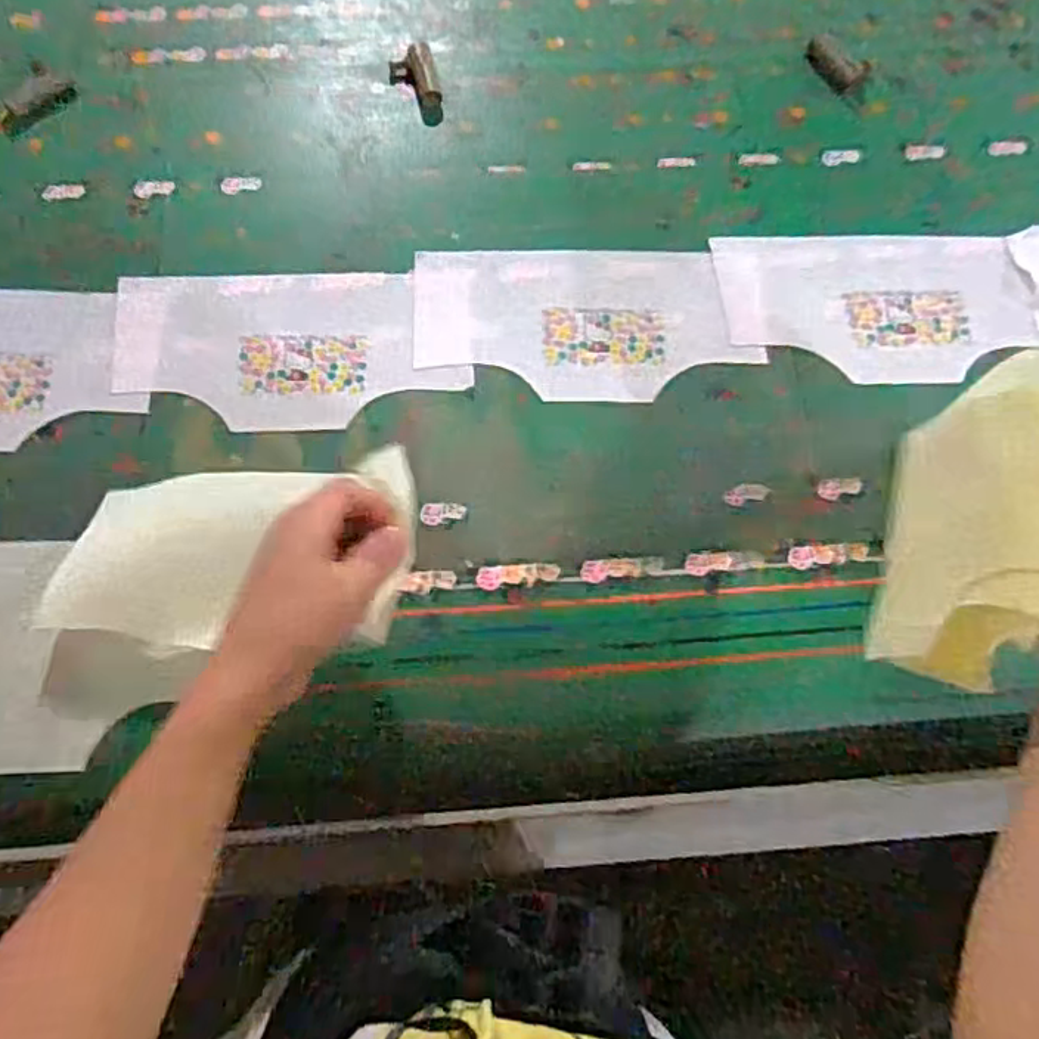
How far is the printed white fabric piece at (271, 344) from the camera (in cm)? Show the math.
Opposite edges: (111, 377), (473, 370)
Actual size across the view ≈ 29.3 cm
Apparent size = √((473 − 111)² + (377 − 370)²) = 362 px
Focal length ≈ 840 px
Depth = focal length × actual size / apparent size = 840 × 29.3 / 362 = 68.0 cm
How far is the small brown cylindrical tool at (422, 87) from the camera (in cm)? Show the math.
Opposite edges: (409, 44), (435, 127)
Actual size across the view ≈ 7.9 cm
Apparent size = √((435 − 409)² + (127 − 44)²) = 87 px
Depth = focal length × actual size / apparent size = 840 × 7.9 / 87 = 76.3 cm
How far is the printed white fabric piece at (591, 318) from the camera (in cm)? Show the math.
Opposite edges: (413, 351), (767, 351)
Actual size across the view ≈ 29.1 cm
Apparent size = 767 − 413 = 354 px
Depth = focal length × actual size / apparent size = 840 × 29.1 / 354 = 69.1 cm
